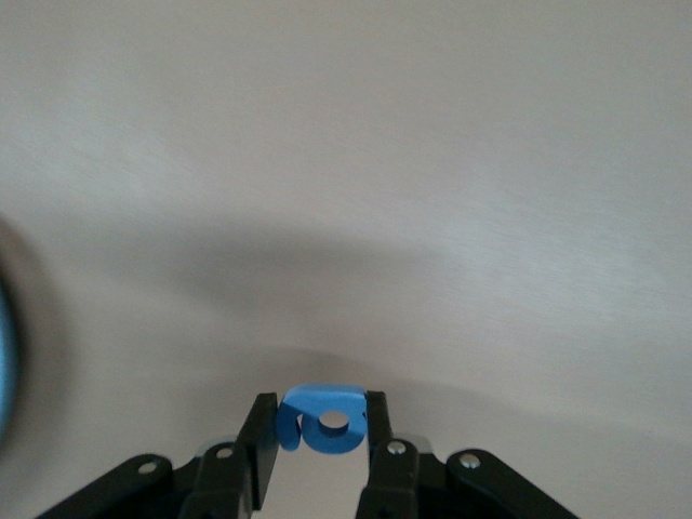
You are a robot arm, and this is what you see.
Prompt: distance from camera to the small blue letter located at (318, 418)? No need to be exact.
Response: That's 6 in.

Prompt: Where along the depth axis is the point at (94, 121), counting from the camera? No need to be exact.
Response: Somewhere near 9 in.

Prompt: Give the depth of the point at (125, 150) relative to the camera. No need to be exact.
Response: The camera is 9 in from the point at (125, 150).

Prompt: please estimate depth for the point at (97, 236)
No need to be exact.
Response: Roughly 9 in from the viewpoint.

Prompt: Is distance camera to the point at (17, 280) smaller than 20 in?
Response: yes

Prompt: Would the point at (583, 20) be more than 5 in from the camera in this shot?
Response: yes

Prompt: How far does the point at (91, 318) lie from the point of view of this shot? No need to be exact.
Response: Around 9 in.

